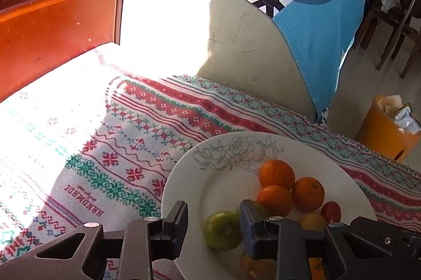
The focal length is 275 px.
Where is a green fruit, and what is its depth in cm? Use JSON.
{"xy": [222, 230], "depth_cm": 18.4}
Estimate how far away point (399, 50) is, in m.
2.19
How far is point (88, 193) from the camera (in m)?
0.20
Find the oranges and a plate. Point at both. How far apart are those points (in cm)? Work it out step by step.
Oranges: pixel (276, 174), depth: about 23.2 cm
Plate: pixel (192, 181), depth: about 22.9 cm
Difference across the image: about 7.2 cm
Depth difference = 23.2 - 22.9 = 0.3 cm
Distance = sqrt(difference across the image^2 + depth difference^2) = sqrt(7.2^2 + 0.3^2) = 7.2 cm
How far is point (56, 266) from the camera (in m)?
0.06
